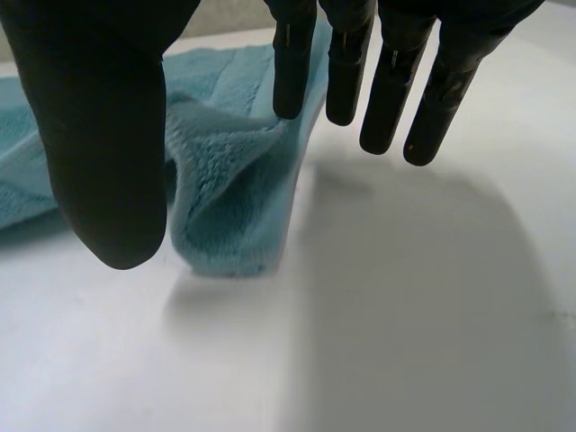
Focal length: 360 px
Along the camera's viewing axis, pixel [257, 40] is 62.0 cm out.
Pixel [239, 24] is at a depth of 66.5 cm.
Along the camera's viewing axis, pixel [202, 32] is 68.0 cm out.
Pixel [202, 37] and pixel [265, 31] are 12.7 cm apart.
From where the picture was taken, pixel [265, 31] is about 65.7 cm away.
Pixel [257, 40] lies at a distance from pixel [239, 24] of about 7.9 cm.
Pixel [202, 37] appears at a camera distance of 68.0 cm.
